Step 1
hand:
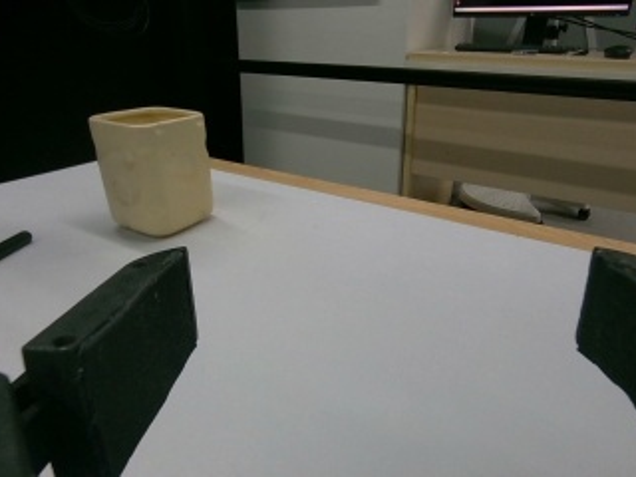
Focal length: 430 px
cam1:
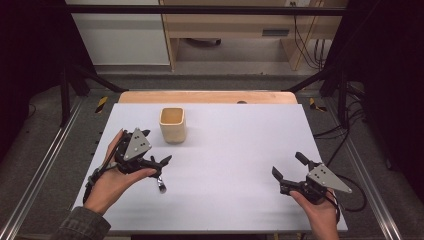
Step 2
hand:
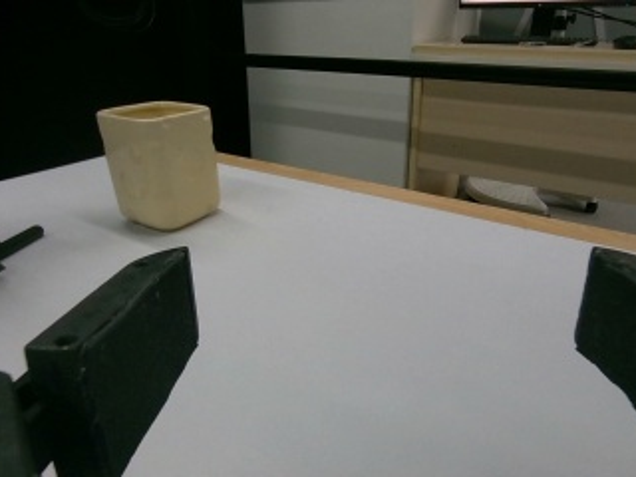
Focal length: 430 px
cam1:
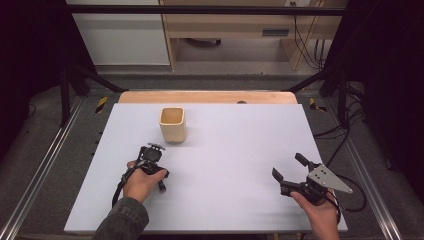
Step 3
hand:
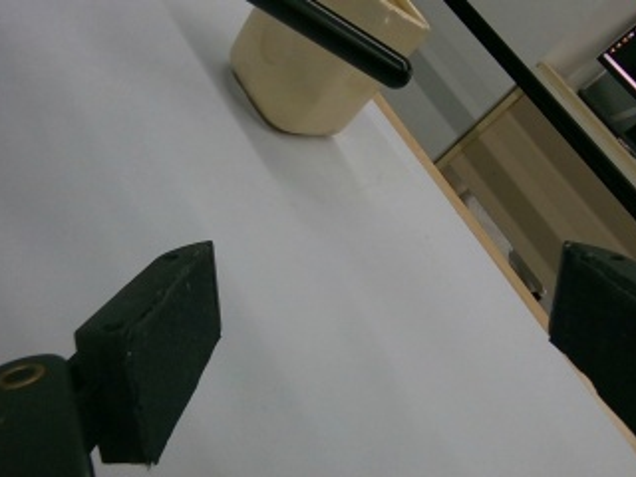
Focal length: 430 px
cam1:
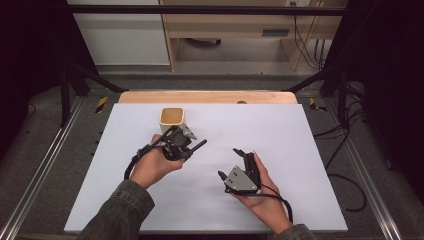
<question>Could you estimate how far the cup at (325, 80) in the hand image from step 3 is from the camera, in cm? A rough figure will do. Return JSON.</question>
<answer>{"value_cm": 27}</answer>
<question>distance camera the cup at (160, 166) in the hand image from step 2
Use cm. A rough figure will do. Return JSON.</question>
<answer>{"value_cm": 40}</answer>
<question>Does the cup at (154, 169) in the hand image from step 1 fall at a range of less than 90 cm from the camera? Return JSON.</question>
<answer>{"value": true}</answer>
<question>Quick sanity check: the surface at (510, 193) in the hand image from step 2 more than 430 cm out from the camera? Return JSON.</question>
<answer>{"value": false}</answer>
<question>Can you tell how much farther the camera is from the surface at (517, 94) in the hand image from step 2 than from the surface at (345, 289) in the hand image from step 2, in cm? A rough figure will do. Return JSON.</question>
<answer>{"value_cm": 97}</answer>
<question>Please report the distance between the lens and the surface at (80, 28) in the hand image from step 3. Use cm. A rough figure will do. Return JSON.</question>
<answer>{"value_cm": 24}</answer>
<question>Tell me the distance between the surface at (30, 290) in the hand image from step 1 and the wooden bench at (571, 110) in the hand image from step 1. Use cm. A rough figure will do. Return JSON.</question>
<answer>{"value_cm": 137}</answer>
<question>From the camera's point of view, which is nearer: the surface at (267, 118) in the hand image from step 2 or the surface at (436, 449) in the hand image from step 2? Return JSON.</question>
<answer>{"value": "surface at (436, 449) in the hand image from step 2"}</answer>
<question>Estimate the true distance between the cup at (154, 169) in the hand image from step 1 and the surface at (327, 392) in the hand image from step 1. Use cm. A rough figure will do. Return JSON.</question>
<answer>{"value_cm": 26}</answer>
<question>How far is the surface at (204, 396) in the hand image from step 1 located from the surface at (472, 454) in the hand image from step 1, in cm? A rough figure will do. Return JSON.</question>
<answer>{"value_cm": 14}</answer>
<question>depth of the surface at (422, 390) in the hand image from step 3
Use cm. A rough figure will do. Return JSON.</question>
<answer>{"value_cm": 23}</answer>
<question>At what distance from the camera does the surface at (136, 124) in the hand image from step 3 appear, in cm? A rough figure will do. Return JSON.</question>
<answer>{"value_cm": 22}</answer>
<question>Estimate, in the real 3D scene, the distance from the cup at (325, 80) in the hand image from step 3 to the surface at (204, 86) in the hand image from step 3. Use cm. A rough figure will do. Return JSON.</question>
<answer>{"value_cm": 8}</answer>
